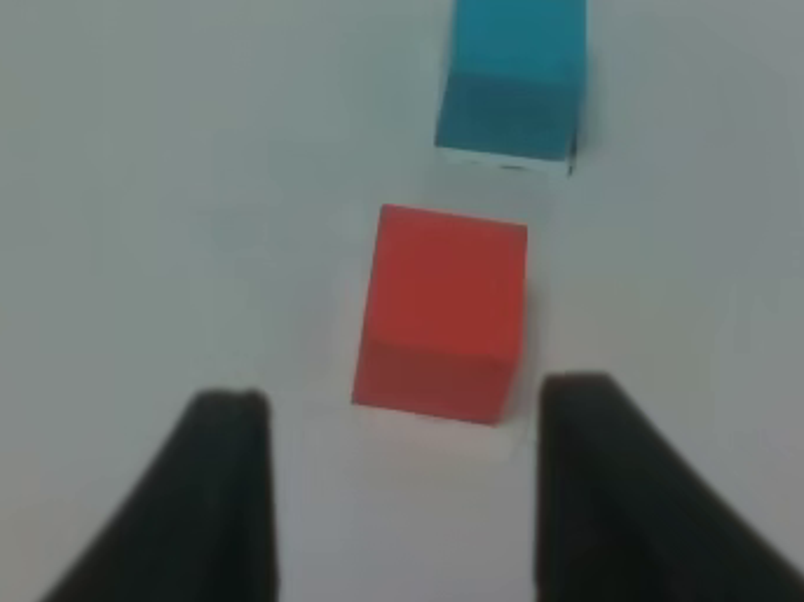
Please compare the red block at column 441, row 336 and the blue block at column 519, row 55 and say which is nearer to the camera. red block
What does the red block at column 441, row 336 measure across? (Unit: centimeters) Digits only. 3.8
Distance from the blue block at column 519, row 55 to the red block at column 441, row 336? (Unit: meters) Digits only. 0.097
